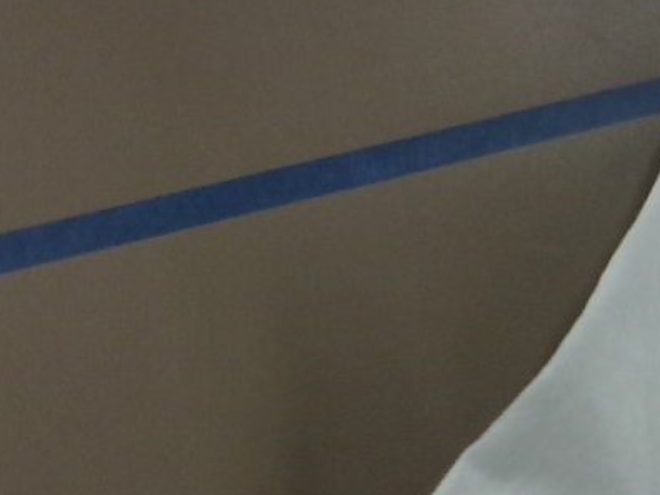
**Question:** Let me know the depth of the point at <140, 195>. Reply in plain English.
**Answer:** Close to 0.191 metres.

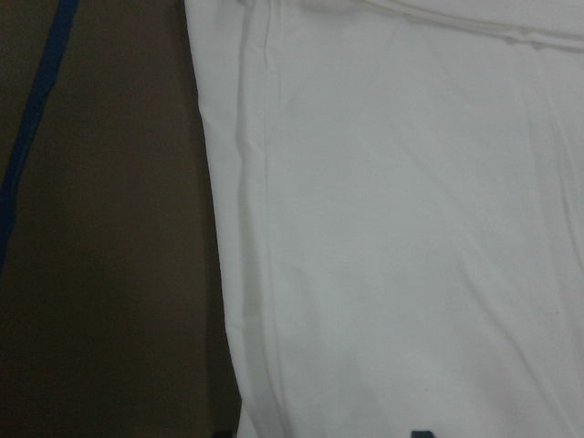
**Question:** Let me know the depth of the point at <481, 270>. Reply in plain English.
**Answer:** Close to 0.206 metres.

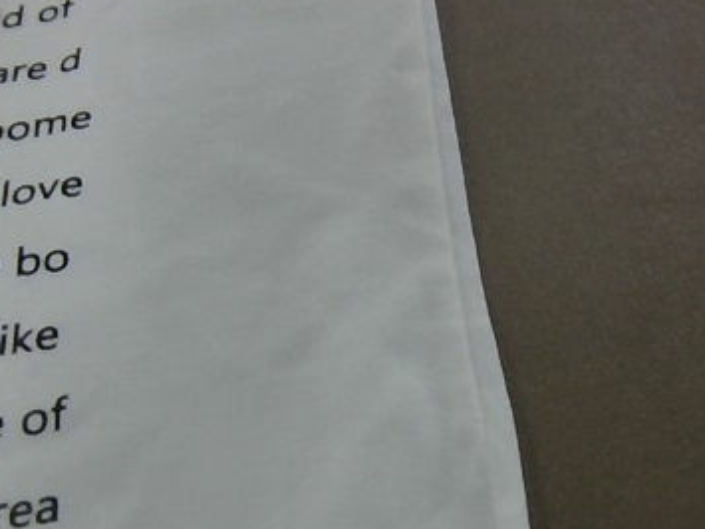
**Question:** Let me know the depth of the point at <425, 162>. Reply in plain English.
**Answer:** Close to 0.243 metres.

